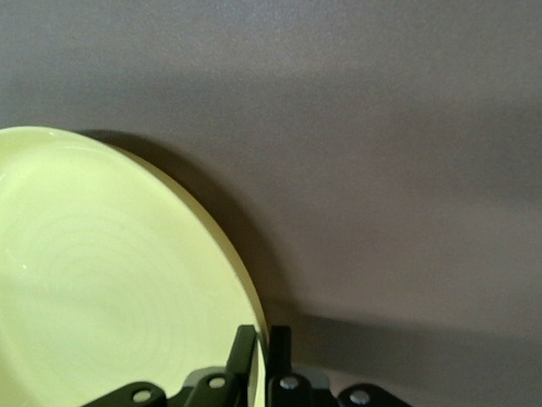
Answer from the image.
<question>How far back from the lens is the surface at (460, 163)? Answer in centimeters. Use a full sentence.</question>
<answer>Relative to the camera, the surface at (460, 163) sits at a depth of 12.7 cm.</answer>
<question>distance from camera to the yellow plate at pixel (84, 285)? Answer in centimeters. Use a full sentence.</question>
<answer>Measured from the camera, the yellow plate at pixel (84, 285) is 19.8 cm away.</answer>
<question>Depth check: which is nearer the camera, the surface at (3, 233) or the surface at (437, 364)? Use a full sentence.</question>
<answer>When the surface at (3, 233) and the surface at (437, 364) are compared by distance to the camera, the closer is the surface at (437, 364).</answer>
<question>the camera and the surface at (268, 251) less than 9.1 cm apart? Return a boolean.</question>
<answer>false</answer>
<question>Compute the depth of the surface at (335, 173) in camera coordinates. Answer in centimeters. Use a full sentence.</question>
<answer>The depth of the surface at (335, 173) is 14.3 cm.</answer>
<question>From the camera, how far is the surface at (258, 155)? Answer in centimeters. Use a full sentence.</question>
<answer>The surface at (258, 155) lies at roughly 15.2 cm from the camera.</answer>
